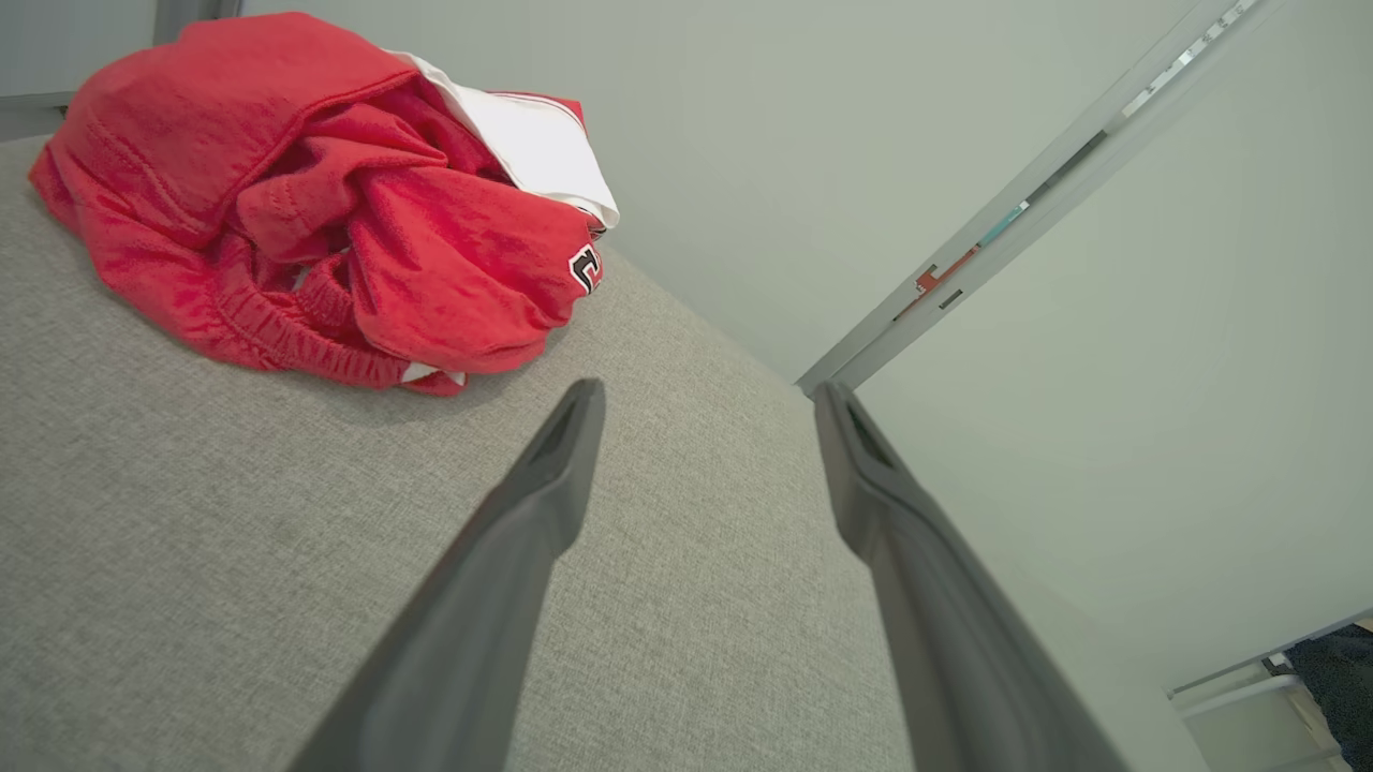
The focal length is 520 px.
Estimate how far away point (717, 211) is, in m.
0.701
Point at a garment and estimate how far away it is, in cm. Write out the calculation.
Location: (279, 175)
Edges: (268, 369), (373, 46)
Size in the image = √((373 - 268)² + (369 - 46)²) = 340 px
True size ≈ 13.2 cm
Distance = focal length · true size / size in the image = 520 · 13.2 / 340 = 20.2 cm
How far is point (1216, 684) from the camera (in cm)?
95.4
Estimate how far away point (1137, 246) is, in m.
0.631
